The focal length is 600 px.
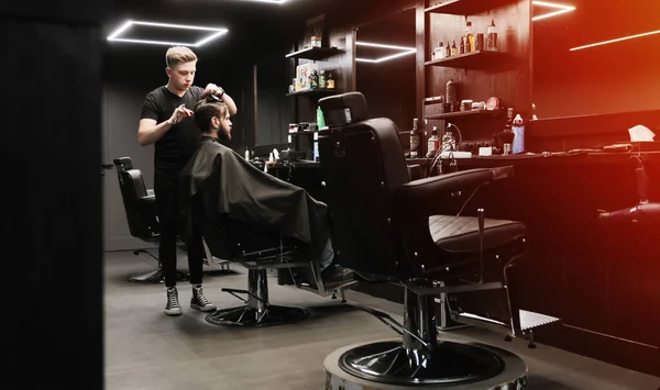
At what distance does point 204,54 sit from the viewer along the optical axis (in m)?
7.66

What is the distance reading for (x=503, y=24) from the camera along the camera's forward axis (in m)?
3.66

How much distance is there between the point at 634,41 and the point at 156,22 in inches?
179

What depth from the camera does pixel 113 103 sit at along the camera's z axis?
7.59m

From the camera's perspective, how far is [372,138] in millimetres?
1788

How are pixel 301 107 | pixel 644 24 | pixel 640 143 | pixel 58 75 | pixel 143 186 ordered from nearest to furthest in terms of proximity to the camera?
pixel 58 75, pixel 640 143, pixel 644 24, pixel 143 186, pixel 301 107

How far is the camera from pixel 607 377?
94.9 inches

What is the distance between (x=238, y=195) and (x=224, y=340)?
73cm

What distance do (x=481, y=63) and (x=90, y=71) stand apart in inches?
143

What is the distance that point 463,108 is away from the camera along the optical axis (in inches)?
151

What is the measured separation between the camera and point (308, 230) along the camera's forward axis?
315 cm

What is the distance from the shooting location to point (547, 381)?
7.70ft

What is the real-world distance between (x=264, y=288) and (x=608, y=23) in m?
2.84

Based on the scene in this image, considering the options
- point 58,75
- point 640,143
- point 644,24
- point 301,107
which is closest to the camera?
point 58,75

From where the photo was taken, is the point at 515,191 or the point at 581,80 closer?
the point at 515,191

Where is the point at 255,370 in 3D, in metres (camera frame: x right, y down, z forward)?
(-0.31, 0.73, 2.50)

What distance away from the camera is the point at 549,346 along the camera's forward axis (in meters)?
2.87

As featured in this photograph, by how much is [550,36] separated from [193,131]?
2.35m

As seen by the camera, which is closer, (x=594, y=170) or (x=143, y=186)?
(x=594, y=170)

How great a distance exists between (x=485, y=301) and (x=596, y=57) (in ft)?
9.86

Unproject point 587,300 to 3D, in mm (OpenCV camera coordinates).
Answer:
(1181, 483, 2752)

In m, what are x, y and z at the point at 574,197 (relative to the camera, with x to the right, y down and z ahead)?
(1.12, 0.01, 2.76)

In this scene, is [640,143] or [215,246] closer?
[640,143]
